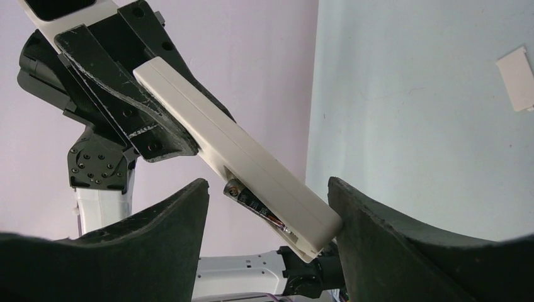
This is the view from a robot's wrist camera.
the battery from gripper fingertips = 2.1 cm.
